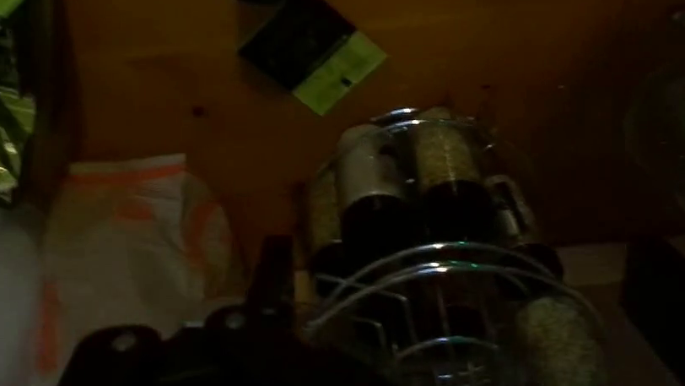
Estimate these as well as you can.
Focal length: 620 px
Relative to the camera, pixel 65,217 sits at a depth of 423 millimeters.
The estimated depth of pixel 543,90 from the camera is 435 millimeters.
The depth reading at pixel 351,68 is 414 millimeters.
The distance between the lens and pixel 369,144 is 419 millimeters.
